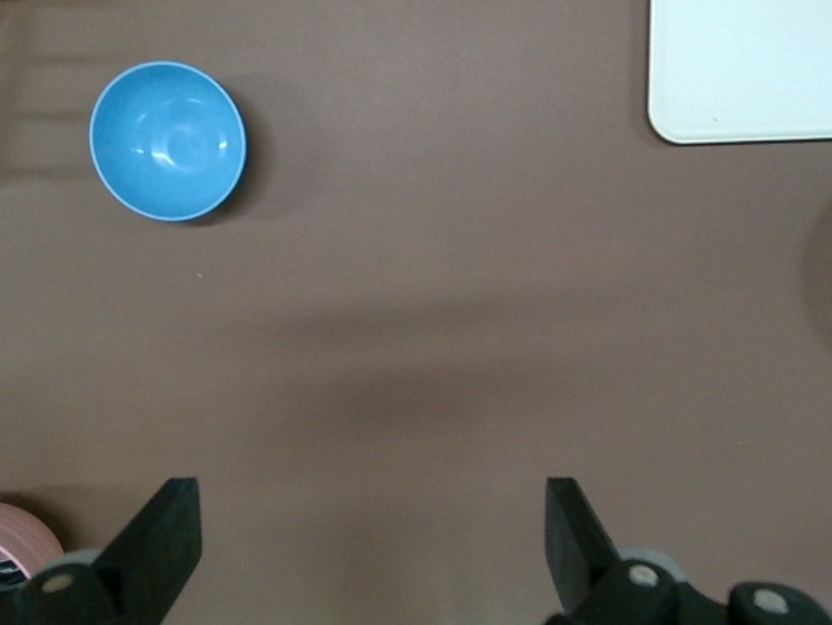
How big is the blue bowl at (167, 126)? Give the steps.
True span ~ 13.5 cm
Edges: (167, 62), (167, 220)
Apparent span = 220 - 62 = 158 px
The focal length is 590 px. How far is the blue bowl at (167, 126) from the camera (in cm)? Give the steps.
Depth = focal length * true span / apparent span = 590 * 13.5 / 158 = 50.4 cm
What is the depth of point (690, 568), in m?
0.62
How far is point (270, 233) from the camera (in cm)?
56.6
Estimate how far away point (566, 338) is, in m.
0.58
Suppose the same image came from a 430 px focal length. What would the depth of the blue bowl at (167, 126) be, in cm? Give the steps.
Depth = focal length * true span / apparent span = 430 * 13.5 / 158 = 36.7 cm
